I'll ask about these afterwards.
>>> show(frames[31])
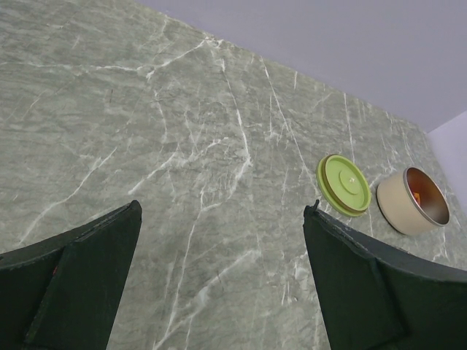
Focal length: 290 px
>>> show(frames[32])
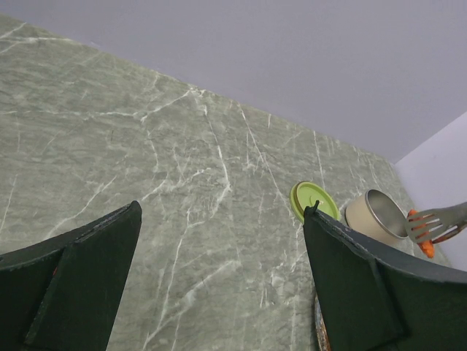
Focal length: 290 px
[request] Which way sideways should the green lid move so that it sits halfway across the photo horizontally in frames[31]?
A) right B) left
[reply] B
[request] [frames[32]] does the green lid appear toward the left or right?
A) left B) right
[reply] B
